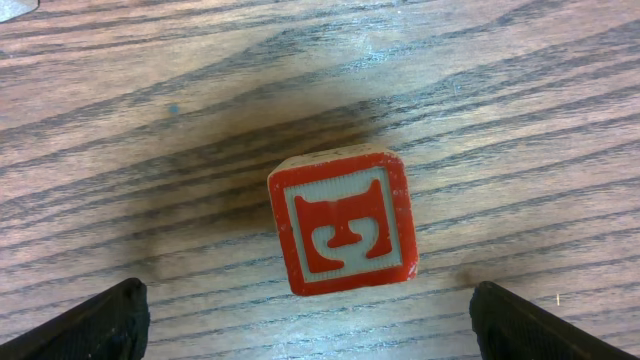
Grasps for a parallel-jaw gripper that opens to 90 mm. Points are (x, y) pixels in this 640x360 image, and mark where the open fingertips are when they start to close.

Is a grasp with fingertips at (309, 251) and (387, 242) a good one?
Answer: No

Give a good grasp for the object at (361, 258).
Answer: [[252, 219], [432, 186]]

